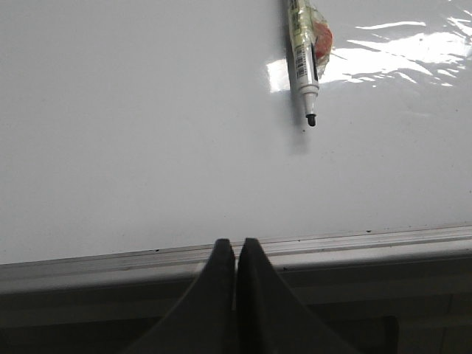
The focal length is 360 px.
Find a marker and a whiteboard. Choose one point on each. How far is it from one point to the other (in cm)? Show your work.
Marker: pixel (300, 23), depth ≈ 25.2 cm
Whiteboard: pixel (155, 132), depth ≈ 26.3 cm
Difference across the image ≈ 12.7 cm
Depth difference = 26.3 − 25.2 = 1.1 cm
Total distance = √(difference across the image² + depth difference²) = √(12.7² + 1.1²) = 12.7 cm
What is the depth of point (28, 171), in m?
0.261
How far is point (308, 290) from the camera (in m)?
0.235
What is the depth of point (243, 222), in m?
0.243
